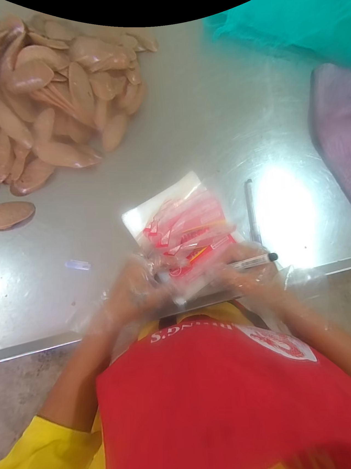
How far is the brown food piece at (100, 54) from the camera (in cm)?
38.8
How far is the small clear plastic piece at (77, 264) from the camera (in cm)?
37.9
